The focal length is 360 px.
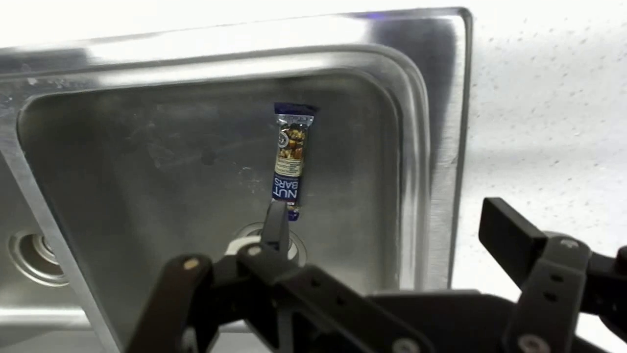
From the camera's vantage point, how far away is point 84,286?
0.421 meters

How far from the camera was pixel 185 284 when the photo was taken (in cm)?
9.7

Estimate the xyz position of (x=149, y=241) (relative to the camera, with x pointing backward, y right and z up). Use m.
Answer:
(-0.522, -0.245, -0.101)

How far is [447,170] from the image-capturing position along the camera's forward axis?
0.305 metres

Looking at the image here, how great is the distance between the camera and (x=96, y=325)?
0.452m

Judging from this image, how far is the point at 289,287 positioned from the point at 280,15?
228mm

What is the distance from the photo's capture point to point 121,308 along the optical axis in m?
0.474

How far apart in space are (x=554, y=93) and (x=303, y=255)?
373 mm

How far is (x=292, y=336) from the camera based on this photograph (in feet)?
0.314

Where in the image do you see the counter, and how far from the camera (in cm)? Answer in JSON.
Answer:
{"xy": [97, 19], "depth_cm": 27.9}

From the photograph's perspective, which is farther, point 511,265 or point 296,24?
point 296,24

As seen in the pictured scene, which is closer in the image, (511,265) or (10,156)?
(511,265)

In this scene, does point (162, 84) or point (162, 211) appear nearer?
point (162, 84)

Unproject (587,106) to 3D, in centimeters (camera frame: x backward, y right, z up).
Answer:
(-27.3, 20.6, 5.1)

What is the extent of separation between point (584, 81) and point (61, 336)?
0.816 m

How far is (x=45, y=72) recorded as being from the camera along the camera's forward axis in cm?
30.5

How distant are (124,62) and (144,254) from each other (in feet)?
1.067

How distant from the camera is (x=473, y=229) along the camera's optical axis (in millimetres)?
331
